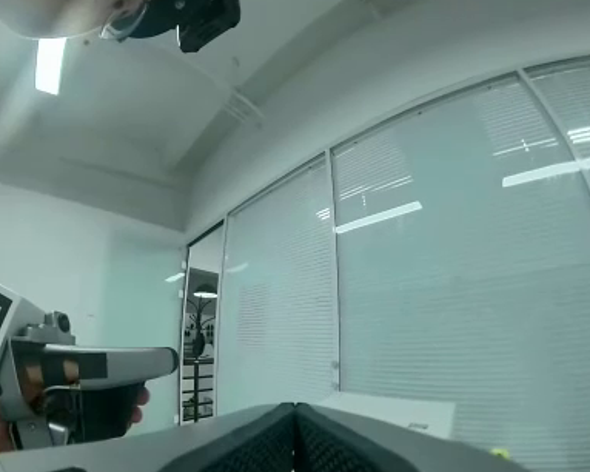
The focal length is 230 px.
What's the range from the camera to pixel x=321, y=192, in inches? The estimated depth of pixel x=321, y=192 from the camera is 53.2in.
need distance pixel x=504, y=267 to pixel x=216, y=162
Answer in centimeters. The distance separating pixel x=504, y=267 and pixel x=216, y=162 is roughly 271.1cm.
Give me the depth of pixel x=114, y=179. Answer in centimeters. The range from the camera to pixel x=114, y=179 is 231.9cm.
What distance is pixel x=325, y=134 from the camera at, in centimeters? From where the picture was taken, pixel x=325, y=134 is about 146.4cm away.
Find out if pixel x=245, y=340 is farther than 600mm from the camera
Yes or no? yes
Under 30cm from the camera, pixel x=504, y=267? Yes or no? no
